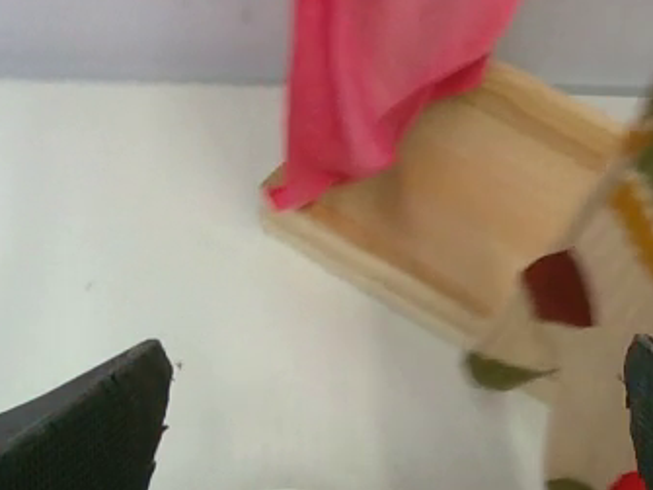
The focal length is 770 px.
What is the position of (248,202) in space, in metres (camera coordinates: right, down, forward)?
(-0.061, -0.034, 0.615)

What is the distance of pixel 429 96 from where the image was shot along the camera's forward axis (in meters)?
0.629

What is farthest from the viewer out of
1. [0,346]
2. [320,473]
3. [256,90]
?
[256,90]

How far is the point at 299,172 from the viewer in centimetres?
49.7

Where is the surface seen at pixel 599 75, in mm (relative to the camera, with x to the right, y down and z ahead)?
(264, -165, 722)

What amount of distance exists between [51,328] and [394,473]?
254mm

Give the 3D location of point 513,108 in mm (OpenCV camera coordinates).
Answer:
(164, -119, 659)

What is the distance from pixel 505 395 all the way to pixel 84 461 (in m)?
0.453

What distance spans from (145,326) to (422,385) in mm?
198

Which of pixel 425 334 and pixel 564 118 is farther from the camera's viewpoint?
pixel 564 118

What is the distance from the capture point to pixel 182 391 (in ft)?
1.710

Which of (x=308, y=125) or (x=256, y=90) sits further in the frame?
(x=256, y=90)

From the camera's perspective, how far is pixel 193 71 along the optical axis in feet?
2.276

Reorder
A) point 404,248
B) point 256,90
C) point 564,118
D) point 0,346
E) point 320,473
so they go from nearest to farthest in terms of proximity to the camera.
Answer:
point 320,473 < point 0,346 < point 404,248 < point 564,118 < point 256,90

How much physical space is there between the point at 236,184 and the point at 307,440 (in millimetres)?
221

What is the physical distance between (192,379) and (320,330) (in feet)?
0.312

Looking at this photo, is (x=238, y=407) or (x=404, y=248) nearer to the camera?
(x=238, y=407)

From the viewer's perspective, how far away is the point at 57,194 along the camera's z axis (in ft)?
1.996

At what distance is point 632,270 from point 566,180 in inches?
13.12

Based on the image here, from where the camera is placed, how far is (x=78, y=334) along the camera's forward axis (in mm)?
541

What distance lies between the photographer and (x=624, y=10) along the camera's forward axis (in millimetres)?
663

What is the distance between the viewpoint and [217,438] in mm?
503

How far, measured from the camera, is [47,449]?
0.335 feet
